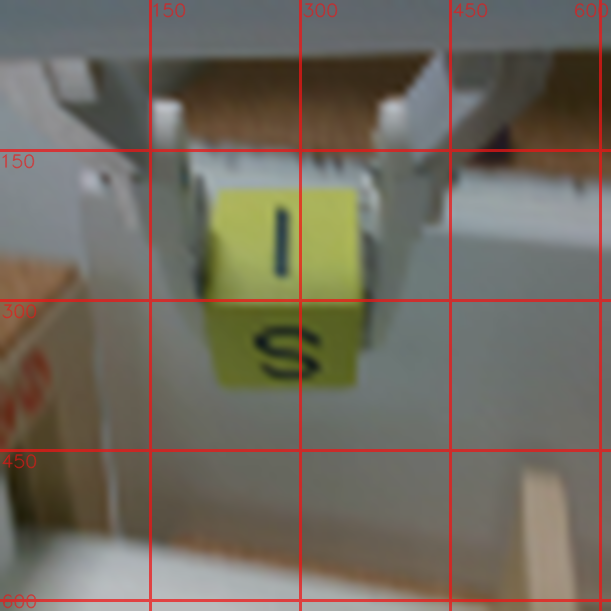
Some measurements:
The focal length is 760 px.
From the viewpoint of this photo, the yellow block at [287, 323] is 18.9 centimeters away.
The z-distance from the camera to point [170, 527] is 44.8 centimeters.
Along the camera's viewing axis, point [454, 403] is 36.6 centimeters out.
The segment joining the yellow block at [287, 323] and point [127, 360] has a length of 22.2 centimeters.
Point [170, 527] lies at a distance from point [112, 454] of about 5.7 centimeters.
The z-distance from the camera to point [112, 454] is 43.3 centimeters.
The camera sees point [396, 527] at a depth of 41.0 centimeters.
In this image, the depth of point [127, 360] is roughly 39.2 centimeters.
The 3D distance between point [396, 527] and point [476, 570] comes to 4.9 centimeters.
